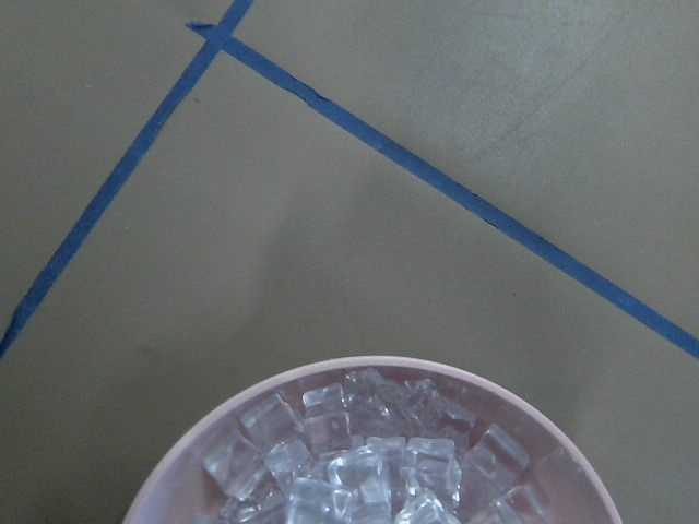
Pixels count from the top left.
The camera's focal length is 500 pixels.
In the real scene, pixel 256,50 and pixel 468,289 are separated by 18.6 cm, point to point.
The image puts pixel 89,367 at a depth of 28.5 cm.
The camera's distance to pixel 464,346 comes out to 29.1 cm.
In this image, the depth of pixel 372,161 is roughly 29.4 cm.
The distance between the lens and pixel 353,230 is 29.2 cm.
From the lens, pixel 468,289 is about 29.3 cm away.
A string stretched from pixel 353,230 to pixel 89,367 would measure 16.8 cm.
